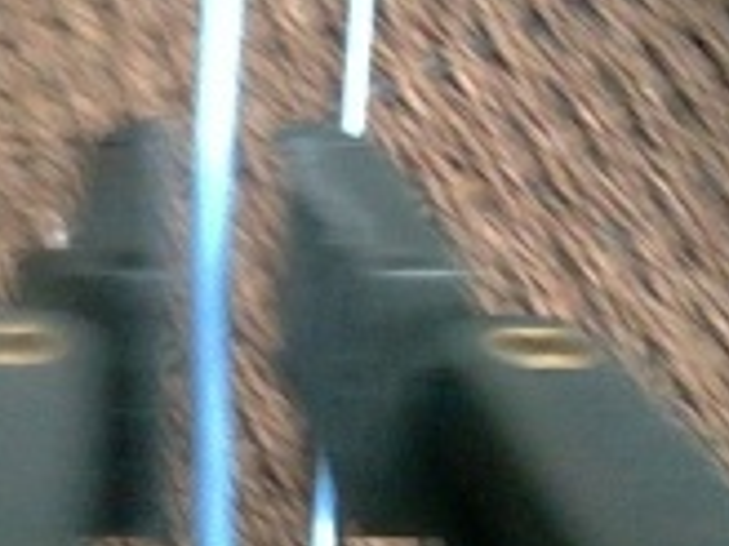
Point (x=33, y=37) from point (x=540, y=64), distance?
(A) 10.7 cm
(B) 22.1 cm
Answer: A
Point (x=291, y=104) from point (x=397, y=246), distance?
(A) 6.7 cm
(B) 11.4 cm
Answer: B
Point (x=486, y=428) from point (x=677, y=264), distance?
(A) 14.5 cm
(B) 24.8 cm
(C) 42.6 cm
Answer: A
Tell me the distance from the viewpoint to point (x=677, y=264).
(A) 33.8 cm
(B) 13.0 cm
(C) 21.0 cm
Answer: C
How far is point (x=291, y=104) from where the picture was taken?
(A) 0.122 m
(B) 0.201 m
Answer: B
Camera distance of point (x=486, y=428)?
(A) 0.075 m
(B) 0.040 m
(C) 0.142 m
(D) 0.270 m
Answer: A
